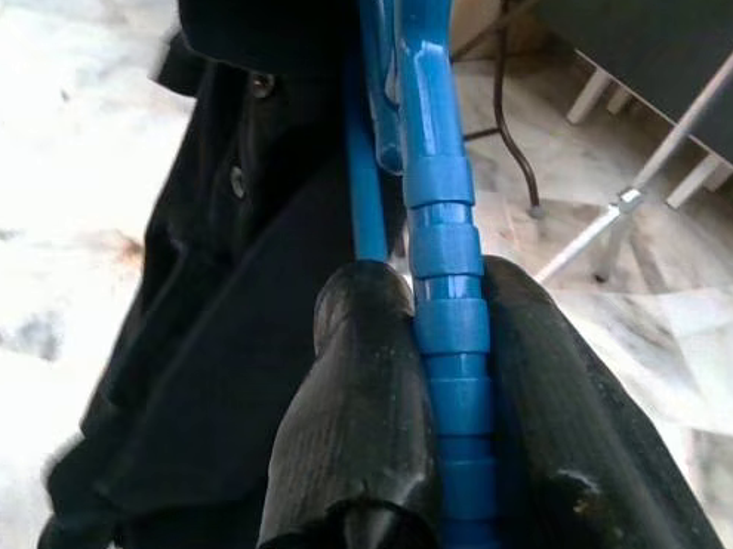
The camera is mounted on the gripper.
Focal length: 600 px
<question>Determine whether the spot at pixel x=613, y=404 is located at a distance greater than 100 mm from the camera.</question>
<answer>no</answer>
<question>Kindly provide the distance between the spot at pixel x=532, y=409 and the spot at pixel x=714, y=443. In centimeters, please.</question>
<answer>128.8 cm</answer>
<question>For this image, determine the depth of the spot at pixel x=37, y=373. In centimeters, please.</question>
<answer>83.3 cm</answer>
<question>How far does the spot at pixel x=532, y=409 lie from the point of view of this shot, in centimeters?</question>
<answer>6.1 cm</answer>
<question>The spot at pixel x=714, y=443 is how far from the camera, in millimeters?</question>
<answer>1142 mm</answer>
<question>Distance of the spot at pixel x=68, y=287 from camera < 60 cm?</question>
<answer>no</answer>
